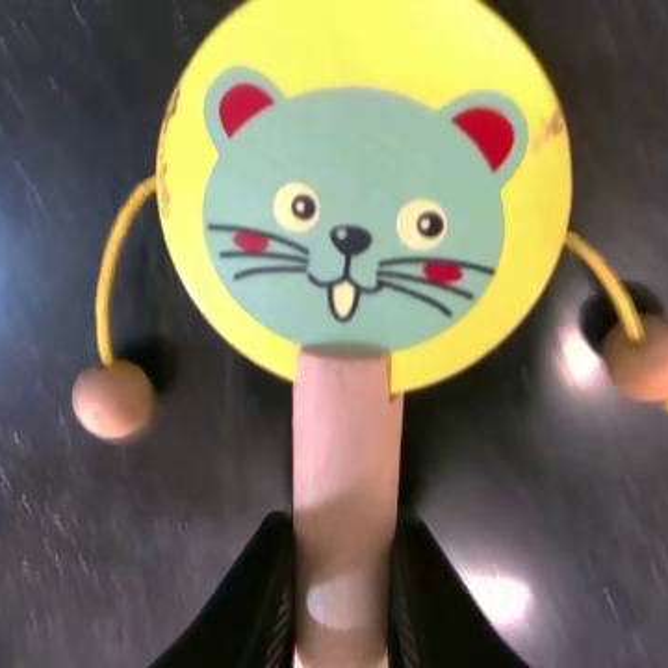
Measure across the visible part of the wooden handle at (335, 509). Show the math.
Physical span ≈ 1.4 cm
Endpoints: (292, 509), (397, 510)
Apparent span = √((397 - 292)² + (510 - 509)²) = 105 px
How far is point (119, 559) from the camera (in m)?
0.11
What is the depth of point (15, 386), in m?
0.10
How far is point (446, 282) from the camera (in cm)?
6.7
